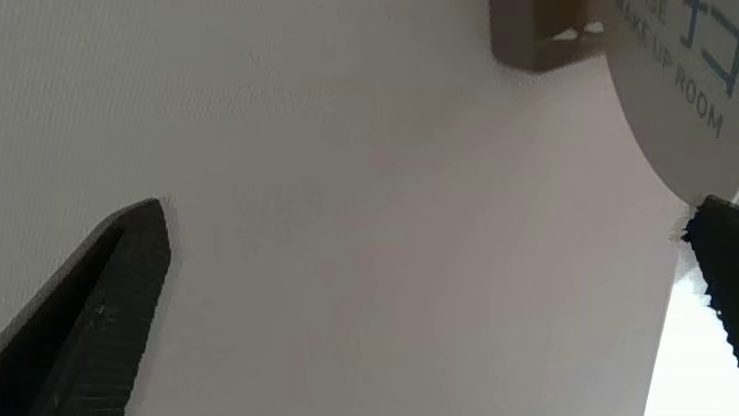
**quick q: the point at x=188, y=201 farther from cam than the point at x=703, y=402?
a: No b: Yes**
a: No

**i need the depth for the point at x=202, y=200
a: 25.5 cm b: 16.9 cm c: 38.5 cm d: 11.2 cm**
a: 25.5 cm

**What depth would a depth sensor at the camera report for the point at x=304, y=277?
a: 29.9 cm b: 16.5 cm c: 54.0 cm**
a: 29.9 cm

